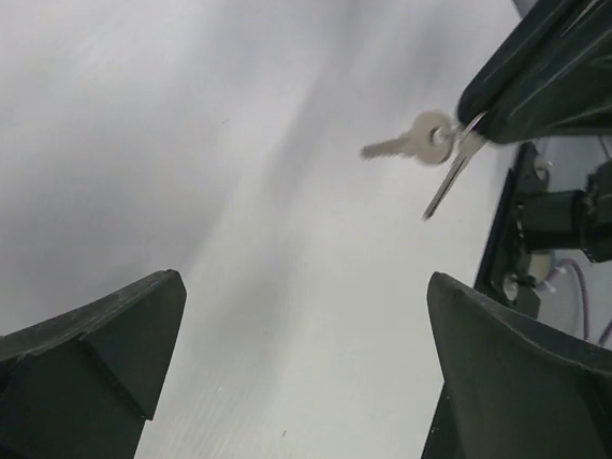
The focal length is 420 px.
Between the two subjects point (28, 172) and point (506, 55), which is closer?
point (506, 55)

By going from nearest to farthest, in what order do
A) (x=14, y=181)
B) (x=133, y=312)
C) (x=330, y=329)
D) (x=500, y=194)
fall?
(x=133, y=312) → (x=14, y=181) → (x=330, y=329) → (x=500, y=194)

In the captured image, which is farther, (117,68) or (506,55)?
(117,68)

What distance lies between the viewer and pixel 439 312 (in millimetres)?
137

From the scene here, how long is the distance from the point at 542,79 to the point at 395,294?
0.226m

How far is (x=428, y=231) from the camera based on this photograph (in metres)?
0.355

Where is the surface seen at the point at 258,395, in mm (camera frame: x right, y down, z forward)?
(-28, 96, 244)

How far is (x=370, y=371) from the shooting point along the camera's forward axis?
0.302 m

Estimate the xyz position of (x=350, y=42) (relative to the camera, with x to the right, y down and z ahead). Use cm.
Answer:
(3.3, -13.7, 30.7)

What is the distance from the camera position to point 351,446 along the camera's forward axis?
0.941 feet

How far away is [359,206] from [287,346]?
112 millimetres

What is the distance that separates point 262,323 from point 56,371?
170 mm

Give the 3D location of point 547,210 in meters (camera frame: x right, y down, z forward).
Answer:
(0.243, -0.019, 0.415)

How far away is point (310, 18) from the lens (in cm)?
28.4

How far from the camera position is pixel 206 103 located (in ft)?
0.764

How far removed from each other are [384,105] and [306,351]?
0.640 ft

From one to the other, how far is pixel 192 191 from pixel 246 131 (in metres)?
0.050

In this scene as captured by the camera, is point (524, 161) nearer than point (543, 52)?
No

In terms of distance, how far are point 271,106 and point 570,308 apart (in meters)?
0.509

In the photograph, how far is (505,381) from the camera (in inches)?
3.47

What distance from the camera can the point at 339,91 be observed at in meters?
0.298

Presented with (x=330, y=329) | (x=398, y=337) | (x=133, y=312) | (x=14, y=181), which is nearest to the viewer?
(x=133, y=312)

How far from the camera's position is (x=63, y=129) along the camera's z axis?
189mm
